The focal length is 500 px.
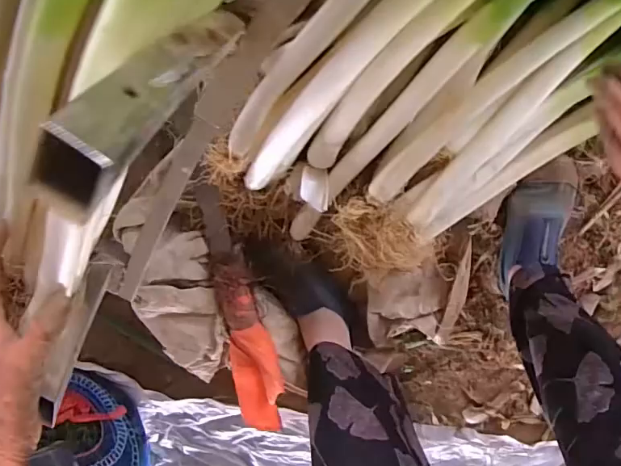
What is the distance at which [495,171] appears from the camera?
519mm

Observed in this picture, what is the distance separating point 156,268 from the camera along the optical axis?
1.880 ft

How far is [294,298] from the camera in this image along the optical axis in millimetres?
651

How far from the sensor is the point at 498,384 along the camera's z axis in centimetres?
85.8

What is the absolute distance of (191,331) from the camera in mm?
630

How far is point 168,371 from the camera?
2.717 ft

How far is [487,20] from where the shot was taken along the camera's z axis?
382mm

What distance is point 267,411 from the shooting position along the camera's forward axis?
2.109 ft
